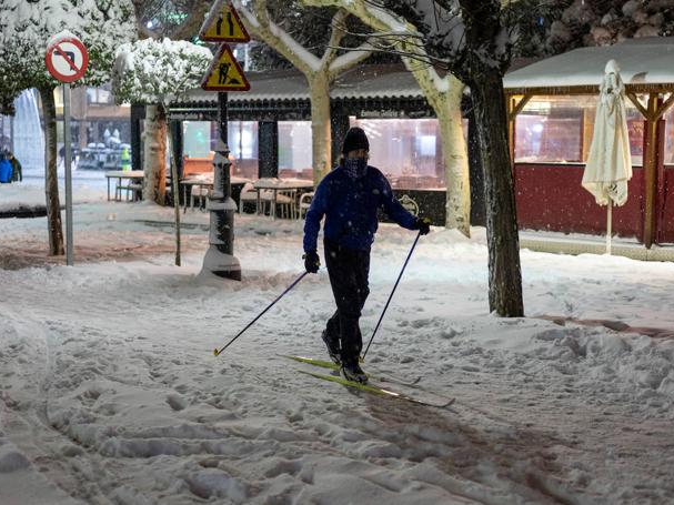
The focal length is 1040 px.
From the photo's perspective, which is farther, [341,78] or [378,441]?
[341,78]

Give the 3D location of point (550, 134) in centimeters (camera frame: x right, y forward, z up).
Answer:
(364, 1783, 201)

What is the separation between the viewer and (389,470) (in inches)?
204

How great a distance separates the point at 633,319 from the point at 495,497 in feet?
18.5

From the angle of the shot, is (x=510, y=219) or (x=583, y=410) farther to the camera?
(x=510, y=219)

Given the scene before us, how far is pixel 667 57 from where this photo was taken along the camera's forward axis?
15.7 m

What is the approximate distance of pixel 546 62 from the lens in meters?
17.2

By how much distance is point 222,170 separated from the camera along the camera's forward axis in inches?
489

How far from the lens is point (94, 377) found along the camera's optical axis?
7.22 meters

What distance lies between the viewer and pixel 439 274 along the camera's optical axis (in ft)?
45.2

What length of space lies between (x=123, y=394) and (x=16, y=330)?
2771mm

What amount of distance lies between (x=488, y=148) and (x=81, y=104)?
43544 millimetres

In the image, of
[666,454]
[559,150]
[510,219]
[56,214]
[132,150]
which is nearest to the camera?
[666,454]

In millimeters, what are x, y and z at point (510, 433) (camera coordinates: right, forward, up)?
(1005, 6056, -1050)

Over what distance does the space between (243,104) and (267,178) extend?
1814 millimetres

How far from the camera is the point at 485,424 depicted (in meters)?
6.26

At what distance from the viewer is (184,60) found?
1550 cm

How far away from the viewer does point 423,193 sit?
21972 millimetres

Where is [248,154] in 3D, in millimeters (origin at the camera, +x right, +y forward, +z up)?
(-2209, 25950, 2430)

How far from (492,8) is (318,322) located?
10.8 feet

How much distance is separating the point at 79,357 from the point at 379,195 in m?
2.64

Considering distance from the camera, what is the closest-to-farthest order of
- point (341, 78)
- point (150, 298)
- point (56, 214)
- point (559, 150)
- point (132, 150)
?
1. point (150, 298)
2. point (56, 214)
3. point (559, 150)
4. point (341, 78)
5. point (132, 150)

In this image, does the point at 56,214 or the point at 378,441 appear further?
the point at 56,214
